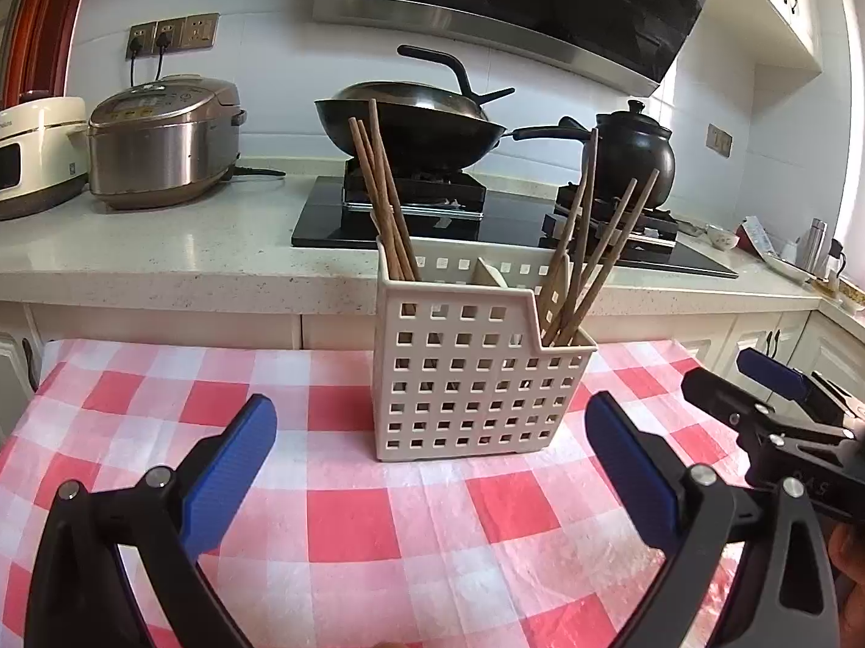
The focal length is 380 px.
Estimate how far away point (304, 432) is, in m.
0.27
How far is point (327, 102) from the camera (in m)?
0.46
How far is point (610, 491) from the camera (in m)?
0.24
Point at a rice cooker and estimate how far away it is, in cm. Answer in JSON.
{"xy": [163, 140], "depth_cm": 40.4}
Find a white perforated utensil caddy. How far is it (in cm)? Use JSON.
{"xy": [464, 379], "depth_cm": 23.1}
